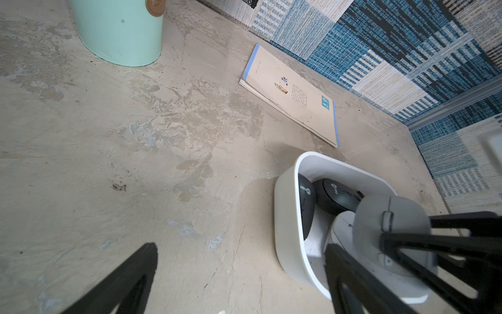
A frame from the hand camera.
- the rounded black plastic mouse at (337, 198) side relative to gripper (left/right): Right
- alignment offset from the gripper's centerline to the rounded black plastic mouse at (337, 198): 143 millimeters right, 91 millimeters down
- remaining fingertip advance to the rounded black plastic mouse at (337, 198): 145 millimeters
